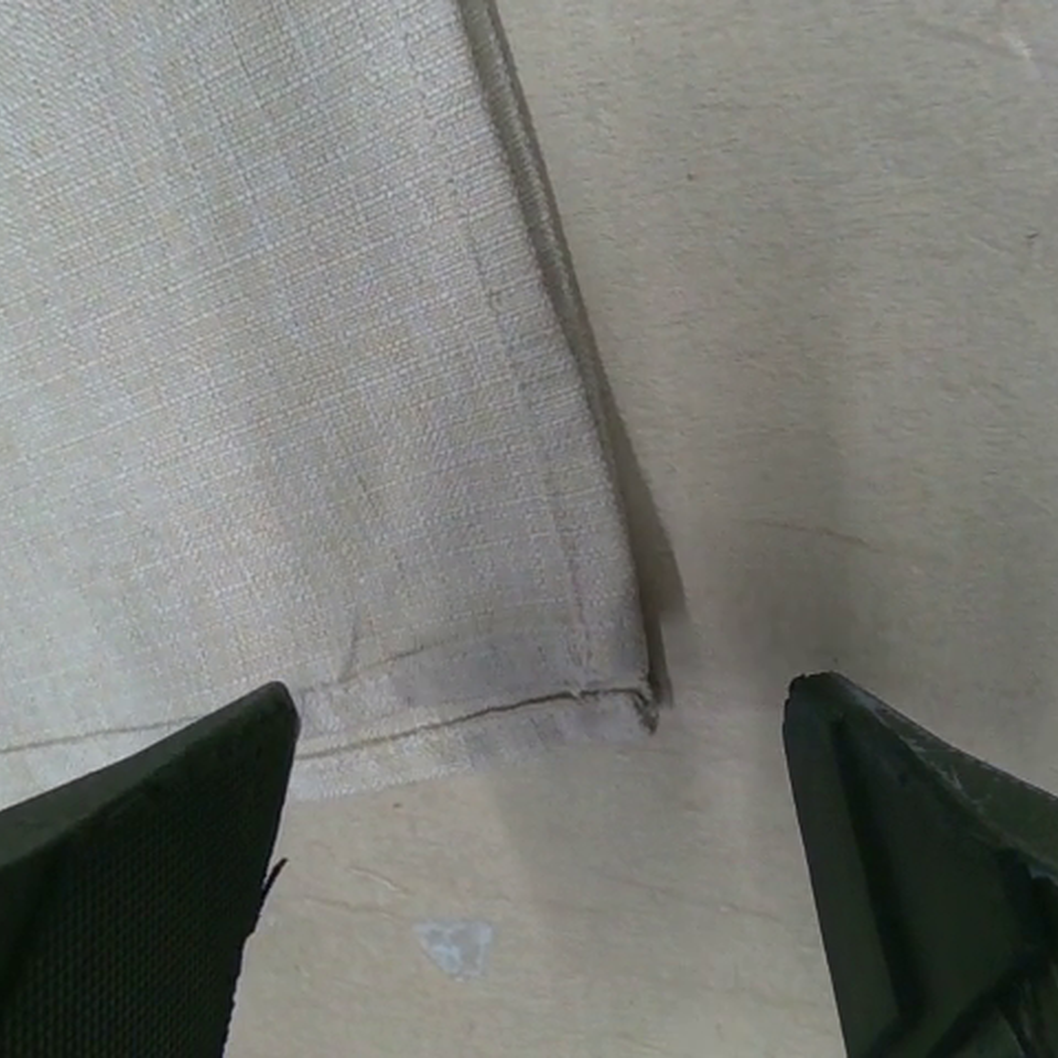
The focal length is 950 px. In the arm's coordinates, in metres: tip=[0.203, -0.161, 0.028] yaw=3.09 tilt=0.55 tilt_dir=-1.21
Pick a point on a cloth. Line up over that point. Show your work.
Cloth: at (126, 428)
Where the gripper would land: (586, 646)
Offset right in the picture: about -0.085 m
Offset up in the picture: about 0.035 m
Picture right, in the arm's axes = (cos(yaw), sin(yaw)) = (cos(3.09), sin(3.09)) = (-0.999, 0.052)
Picture up, in the arm's axes = (-sin(yaw), cos(yaw)) = (-0.052, -0.999)
Move = offset right * picture right + offset up * picture up = -0.085 * (-0.999, 0.052) + 0.035 * (-0.052, -0.999) = (0.083, -0.039) m
Target = tip + move = (0.203, -0.161) + (0.083, -0.039) = (0.286, -0.200) m
Distance to move = sqrt(0.083^2 + (-0.039)^2) = 0.092 m
Lined up before the move (within 0.02 m)? 0.092 >= 0.02, so no
